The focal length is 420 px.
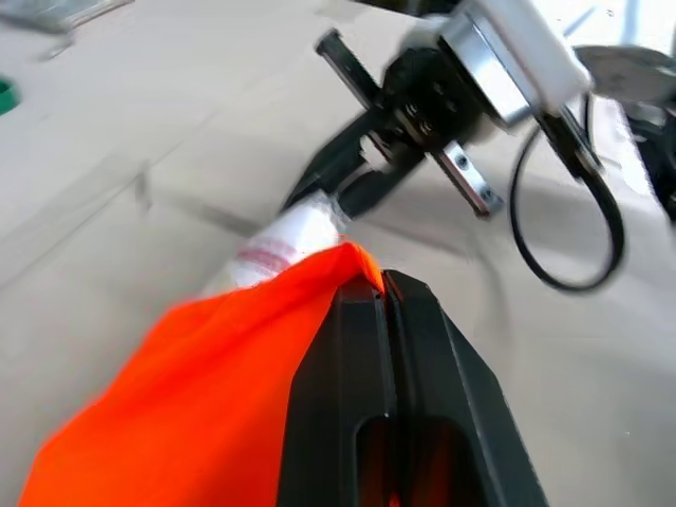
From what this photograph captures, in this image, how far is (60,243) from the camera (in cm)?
23.4

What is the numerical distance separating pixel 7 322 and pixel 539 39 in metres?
0.251

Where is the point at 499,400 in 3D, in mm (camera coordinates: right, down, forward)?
(24, 22, 62)

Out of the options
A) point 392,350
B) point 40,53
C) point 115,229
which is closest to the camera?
point 392,350

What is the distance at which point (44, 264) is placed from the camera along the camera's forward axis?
0.222 m

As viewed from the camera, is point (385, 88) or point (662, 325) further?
point (662, 325)

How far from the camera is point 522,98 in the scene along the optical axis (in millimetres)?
141

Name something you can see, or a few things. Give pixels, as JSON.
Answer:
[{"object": "orange fabric", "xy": [189, 391]}]

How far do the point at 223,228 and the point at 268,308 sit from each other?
16.4 centimetres

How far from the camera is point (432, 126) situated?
0.576ft

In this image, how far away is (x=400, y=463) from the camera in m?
0.061

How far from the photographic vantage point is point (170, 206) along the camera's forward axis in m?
0.266

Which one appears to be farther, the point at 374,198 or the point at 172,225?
the point at 172,225

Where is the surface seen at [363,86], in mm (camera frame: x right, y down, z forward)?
(11, -76, 187)

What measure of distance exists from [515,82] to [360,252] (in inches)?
3.60

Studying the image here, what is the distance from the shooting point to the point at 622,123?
0.439m

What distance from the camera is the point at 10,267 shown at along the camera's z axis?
0.217m

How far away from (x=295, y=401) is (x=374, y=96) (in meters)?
0.155
